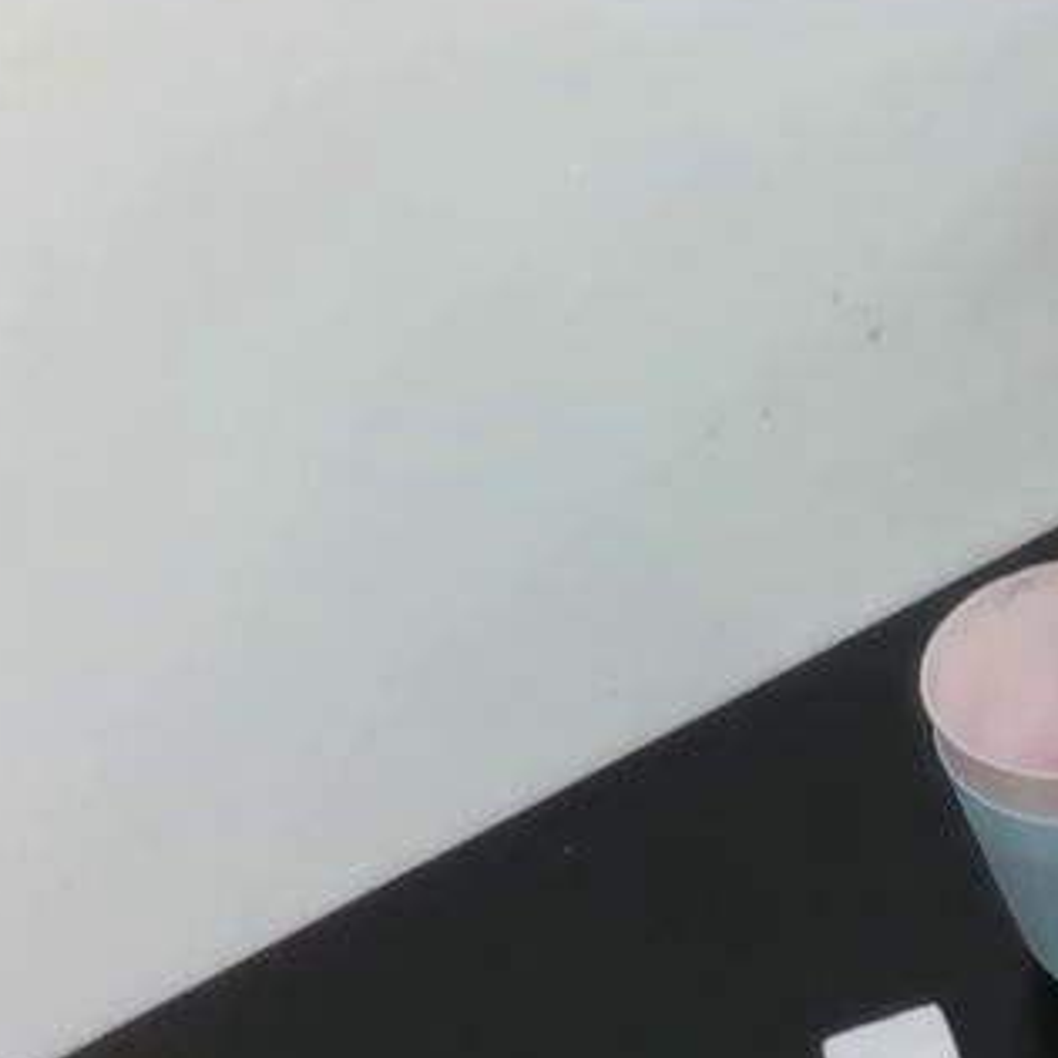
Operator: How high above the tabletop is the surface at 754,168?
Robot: 19.1 centimeters
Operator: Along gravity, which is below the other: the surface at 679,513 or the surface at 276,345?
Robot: the surface at 679,513
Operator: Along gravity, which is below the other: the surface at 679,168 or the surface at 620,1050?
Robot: the surface at 620,1050
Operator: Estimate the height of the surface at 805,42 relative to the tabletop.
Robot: 22.3 centimeters
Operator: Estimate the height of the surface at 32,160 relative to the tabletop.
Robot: 28.7 centimeters
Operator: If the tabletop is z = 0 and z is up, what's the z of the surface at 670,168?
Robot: 20.4 centimeters
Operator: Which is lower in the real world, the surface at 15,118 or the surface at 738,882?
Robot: the surface at 738,882
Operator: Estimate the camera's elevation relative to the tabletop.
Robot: 47.7 centimeters
